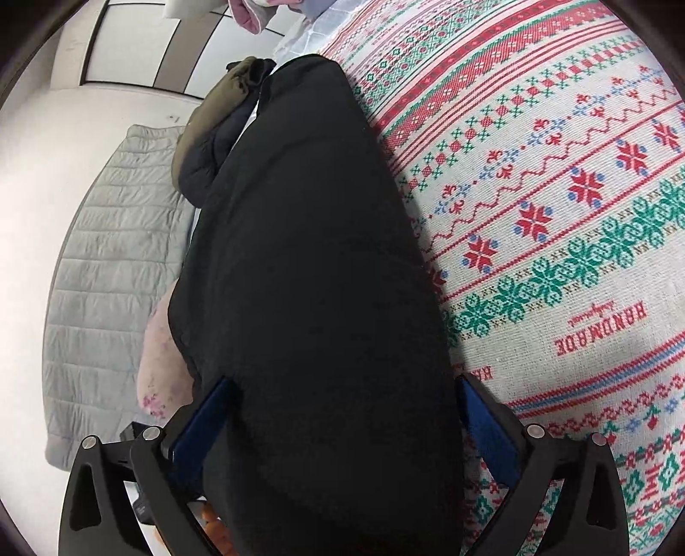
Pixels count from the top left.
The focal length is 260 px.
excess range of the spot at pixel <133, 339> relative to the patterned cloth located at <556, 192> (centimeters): 57.9
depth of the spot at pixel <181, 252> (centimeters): 88.4
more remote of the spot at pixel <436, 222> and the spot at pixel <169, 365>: spot at pixel <169, 365>
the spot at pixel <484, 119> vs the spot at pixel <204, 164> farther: spot at pixel <204, 164>
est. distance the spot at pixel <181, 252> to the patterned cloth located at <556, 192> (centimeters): 108.8
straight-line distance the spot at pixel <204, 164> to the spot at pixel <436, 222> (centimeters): 78.8
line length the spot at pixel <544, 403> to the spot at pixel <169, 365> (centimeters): 56.3
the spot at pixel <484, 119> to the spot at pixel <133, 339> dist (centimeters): 103.2
